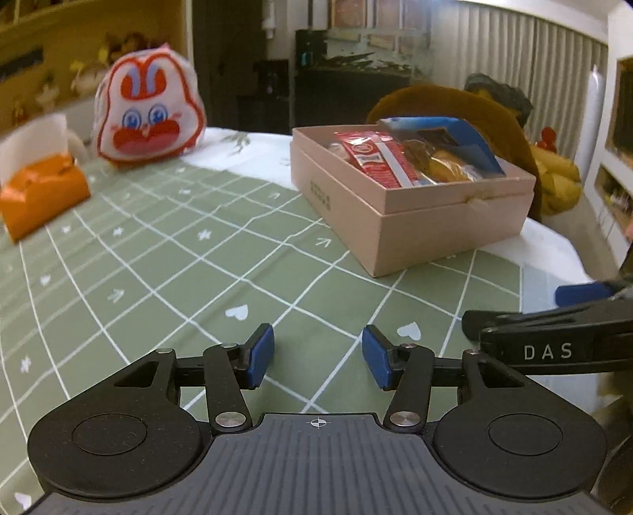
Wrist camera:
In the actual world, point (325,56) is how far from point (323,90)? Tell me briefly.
Just about 33 cm.
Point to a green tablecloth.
(166,253)
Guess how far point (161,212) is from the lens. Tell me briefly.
About 29 cm from the camera.
